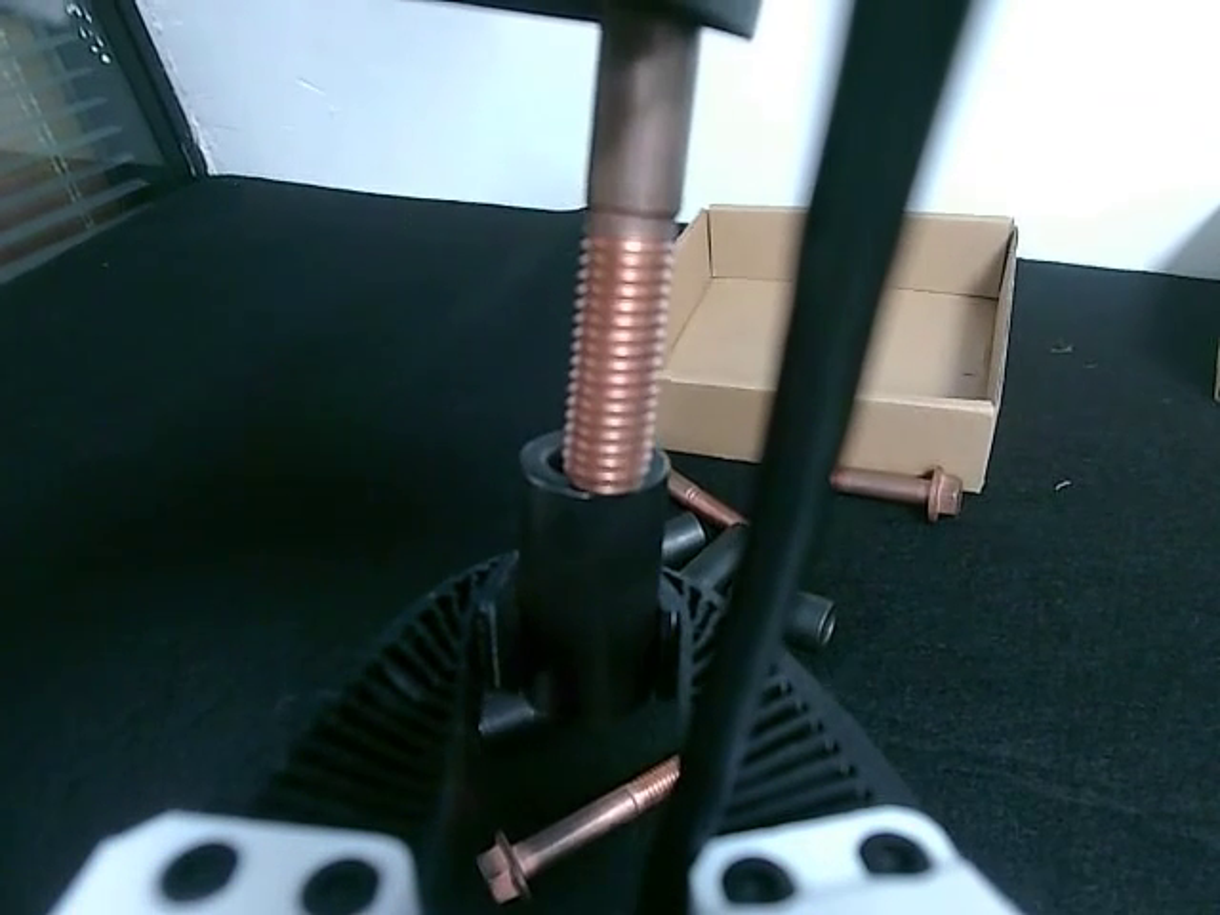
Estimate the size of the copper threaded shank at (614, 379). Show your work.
Actual size ≈ 2.9 cm
Edge pixels: (604, 491), (628, 237)
Apparent size = √((628 − 604)² + (491 − 237)²) = 255 px
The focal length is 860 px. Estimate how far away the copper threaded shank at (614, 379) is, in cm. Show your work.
Distance from the camera = focal length × actual size ÷ apparent size = 860 × 2.9 ÷ 255 = 9.8 cm
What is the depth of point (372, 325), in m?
0.467
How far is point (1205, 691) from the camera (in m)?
0.245
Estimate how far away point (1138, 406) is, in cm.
34.4
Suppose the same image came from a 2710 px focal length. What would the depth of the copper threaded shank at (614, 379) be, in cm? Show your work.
Distance from the camera = focal length × actual size ÷ apparent size = 2710 × 2.9 ÷ 255 = 30.8 cm
